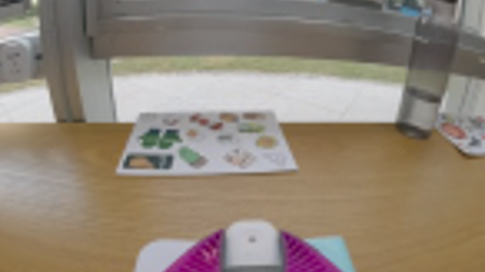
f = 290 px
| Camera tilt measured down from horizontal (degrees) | 31 deg |
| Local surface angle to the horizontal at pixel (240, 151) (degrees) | 1 deg |
